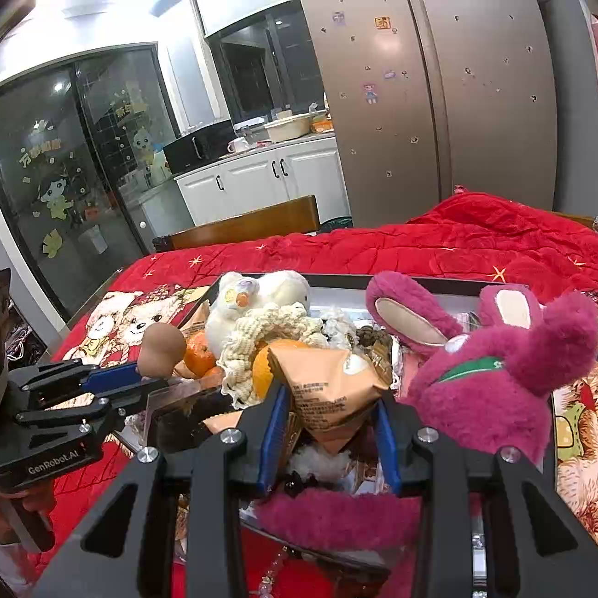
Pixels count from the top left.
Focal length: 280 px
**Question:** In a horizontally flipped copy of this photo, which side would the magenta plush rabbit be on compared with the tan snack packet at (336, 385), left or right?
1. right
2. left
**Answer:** 2

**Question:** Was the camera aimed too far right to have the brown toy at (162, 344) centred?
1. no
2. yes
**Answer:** 2

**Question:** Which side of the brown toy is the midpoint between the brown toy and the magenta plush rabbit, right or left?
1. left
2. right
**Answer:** 2

